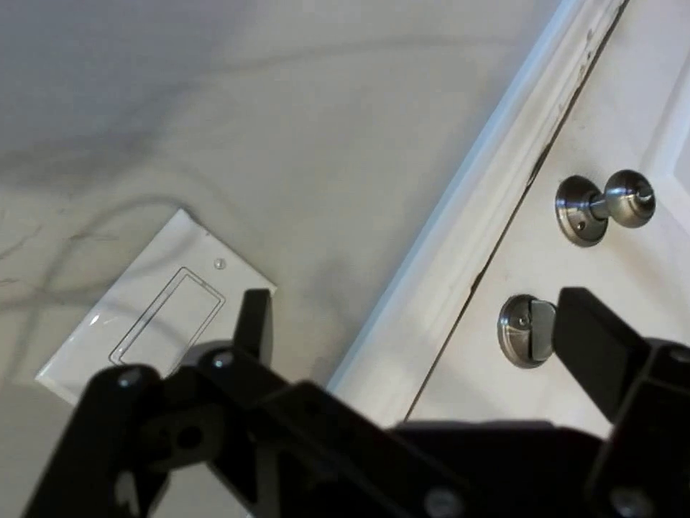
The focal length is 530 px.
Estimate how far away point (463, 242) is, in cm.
41.1
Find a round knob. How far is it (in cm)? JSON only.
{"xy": [629, 191], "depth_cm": 47.4}
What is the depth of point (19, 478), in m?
0.269
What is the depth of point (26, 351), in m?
0.279
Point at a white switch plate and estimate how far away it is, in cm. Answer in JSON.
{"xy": [166, 310], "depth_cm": 30.6}
